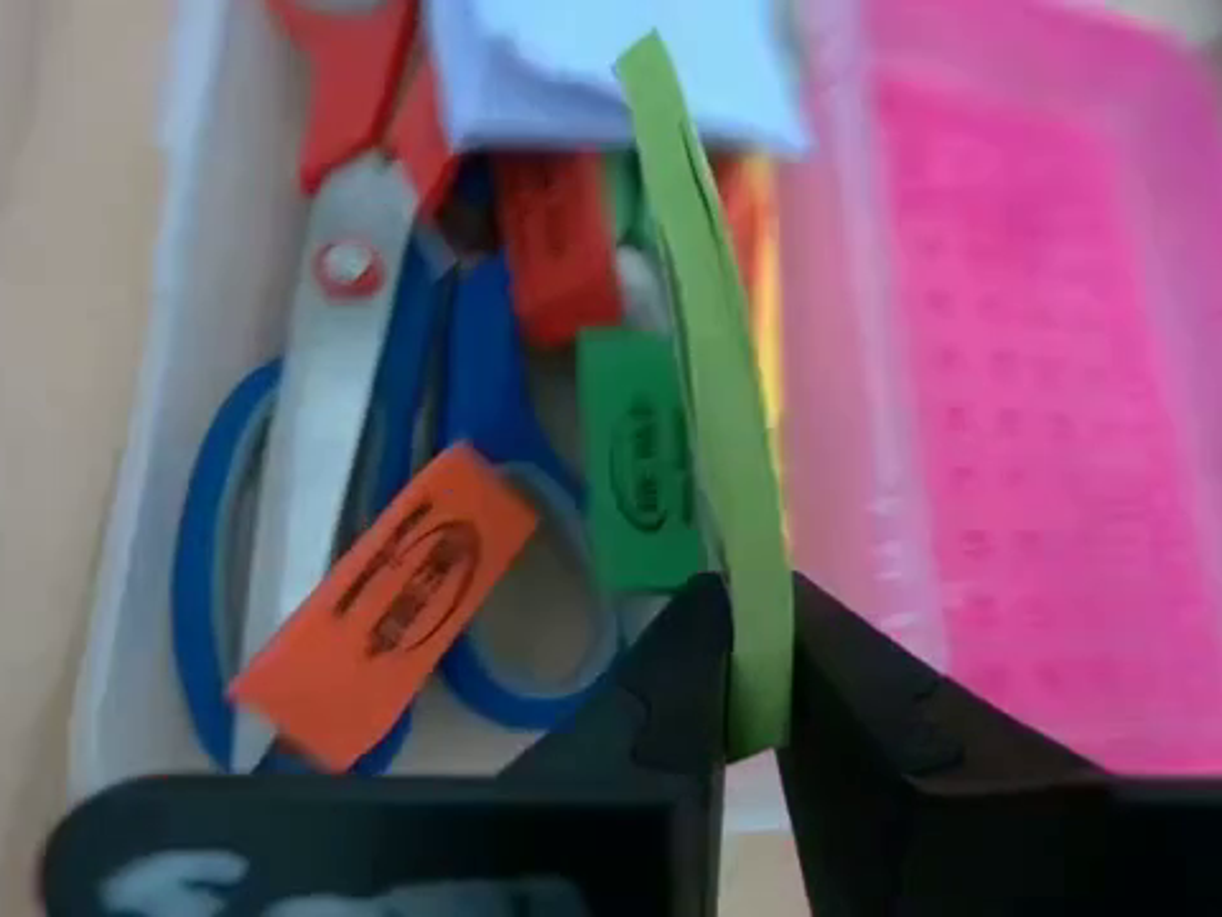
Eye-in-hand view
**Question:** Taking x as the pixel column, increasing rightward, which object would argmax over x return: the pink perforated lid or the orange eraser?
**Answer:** the pink perforated lid

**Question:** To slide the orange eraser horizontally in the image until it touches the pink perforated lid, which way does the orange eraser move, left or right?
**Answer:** right

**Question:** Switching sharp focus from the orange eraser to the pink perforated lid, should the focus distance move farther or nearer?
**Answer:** farther

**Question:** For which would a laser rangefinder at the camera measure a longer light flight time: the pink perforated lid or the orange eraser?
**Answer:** the pink perforated lid

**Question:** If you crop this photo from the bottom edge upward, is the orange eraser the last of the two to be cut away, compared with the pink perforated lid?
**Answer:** no

